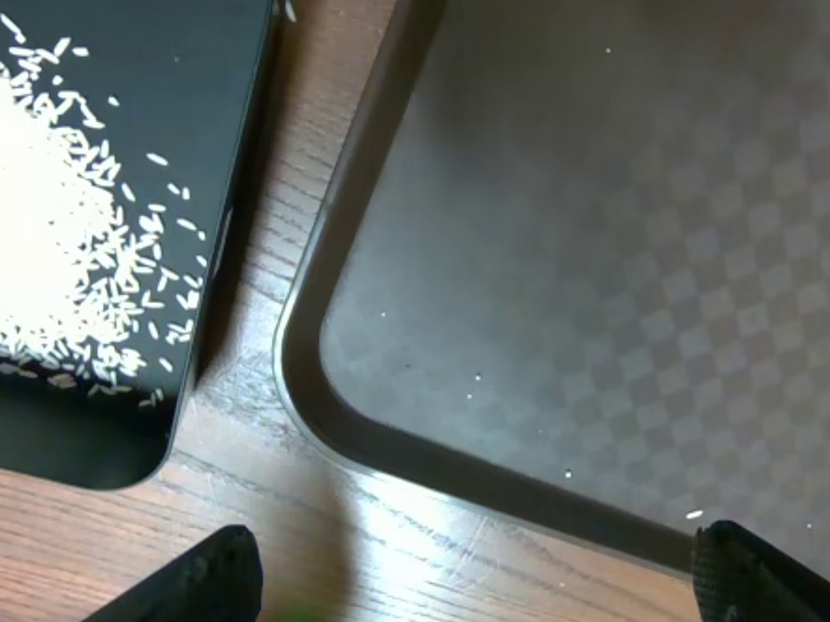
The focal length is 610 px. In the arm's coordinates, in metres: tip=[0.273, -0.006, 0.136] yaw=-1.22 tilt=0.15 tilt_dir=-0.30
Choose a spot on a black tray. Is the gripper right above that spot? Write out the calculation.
Black tray: pixel (46, 403)
Going straight down, the gripper lands at: (441, 301)
Offset right in the image ≈ -0.151 m
Offset up in the image ≈ -0.037 m
Image right, in the arm's axes = (cos(yaw), sin(yaw)) = (cos(-1.22), sin(-1.22)) = (0.344, -0.939)
Image up, in the arm's axes = (-sin(yaw), cos(yaw)) = (0.939, 0.344)
Move = offset right × image right + offset up × image up = -0.151 × (0.344, -0.939) + (-0.037) × (0.939, 0.344) = (-0.087, 0.129) m
Goal = tip + move = (0.273, -0.006) + (-0.087, 0.129) = (0.186, 0.123) m
Length of the move = √((-0.087)² + 0.129²) = 0.156 m
Lined up (within 0.02 m)? 0.156 ≥ 0.02, so no
